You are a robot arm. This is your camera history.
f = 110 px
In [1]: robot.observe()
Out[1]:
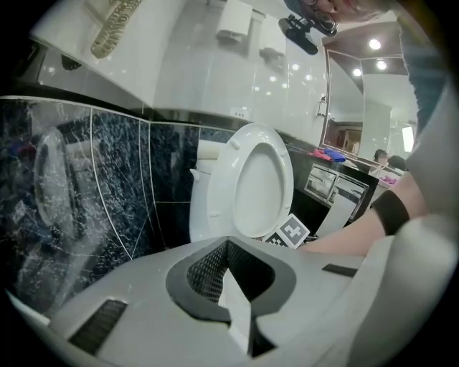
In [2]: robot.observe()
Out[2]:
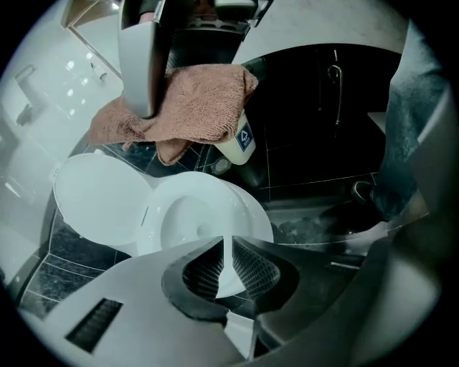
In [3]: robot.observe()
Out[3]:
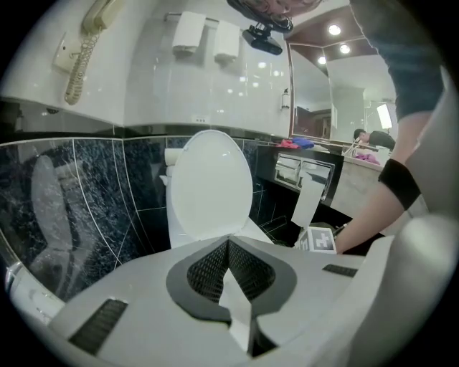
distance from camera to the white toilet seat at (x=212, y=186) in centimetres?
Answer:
42.9
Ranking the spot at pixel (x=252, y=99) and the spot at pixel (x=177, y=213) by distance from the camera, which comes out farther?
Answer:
spot at pixel (x=252, y=99)
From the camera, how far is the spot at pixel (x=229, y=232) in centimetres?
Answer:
45.3
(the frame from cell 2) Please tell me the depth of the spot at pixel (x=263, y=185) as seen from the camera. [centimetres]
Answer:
63.4
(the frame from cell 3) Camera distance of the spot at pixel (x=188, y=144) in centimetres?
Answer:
36.7
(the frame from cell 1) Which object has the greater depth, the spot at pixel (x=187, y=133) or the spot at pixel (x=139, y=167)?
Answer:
spot at pixel (x=187, y=133)
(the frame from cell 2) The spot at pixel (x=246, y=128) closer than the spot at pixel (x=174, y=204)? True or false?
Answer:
false
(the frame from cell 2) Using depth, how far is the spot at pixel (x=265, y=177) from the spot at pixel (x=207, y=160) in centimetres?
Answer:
61.3
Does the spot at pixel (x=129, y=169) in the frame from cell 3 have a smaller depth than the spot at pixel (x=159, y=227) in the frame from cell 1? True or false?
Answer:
true
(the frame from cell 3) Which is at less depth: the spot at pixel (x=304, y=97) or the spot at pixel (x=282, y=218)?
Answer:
spot at pixel (x=304, y=97)
